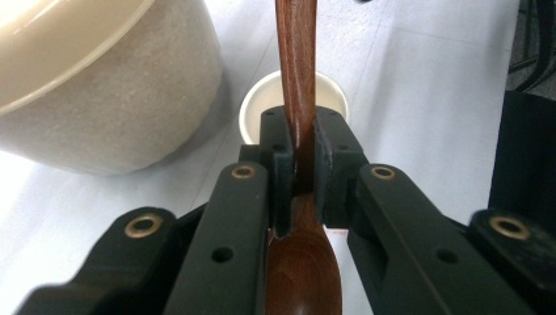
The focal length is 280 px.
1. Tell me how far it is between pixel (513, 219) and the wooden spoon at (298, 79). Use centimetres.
approx 6.2 cm
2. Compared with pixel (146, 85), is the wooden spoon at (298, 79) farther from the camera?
no
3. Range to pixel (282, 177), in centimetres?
Estimated at 7.6 cm.
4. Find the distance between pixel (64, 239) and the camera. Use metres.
It's roughly 0.226 m from the lens.
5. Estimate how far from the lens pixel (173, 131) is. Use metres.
Pixel (173, 131) sits about 0.199 m away.
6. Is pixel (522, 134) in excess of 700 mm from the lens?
no
